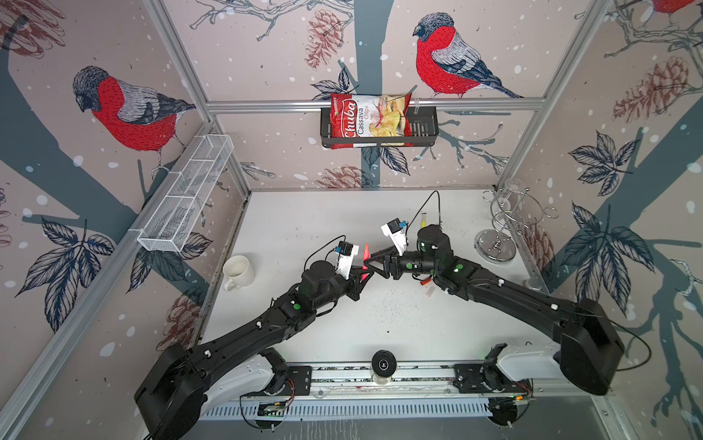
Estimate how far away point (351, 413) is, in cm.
70.4
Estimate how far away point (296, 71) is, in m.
0.893
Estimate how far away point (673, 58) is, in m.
0.554
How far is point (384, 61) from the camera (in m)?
0.871
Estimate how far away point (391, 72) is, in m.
0.899
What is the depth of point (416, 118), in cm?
94.7
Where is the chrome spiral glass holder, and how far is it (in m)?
(517, 211), 1.141 m
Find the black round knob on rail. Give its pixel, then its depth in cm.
(383, 363), 67.2 cm
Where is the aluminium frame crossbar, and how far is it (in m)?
(211, 105), 0.937 m
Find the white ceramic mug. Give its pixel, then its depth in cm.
(239, 271), 88.6 cm
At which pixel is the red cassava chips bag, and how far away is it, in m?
(352, 115), 0.891 m
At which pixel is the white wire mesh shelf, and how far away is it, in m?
(170, 224), 0.717 m
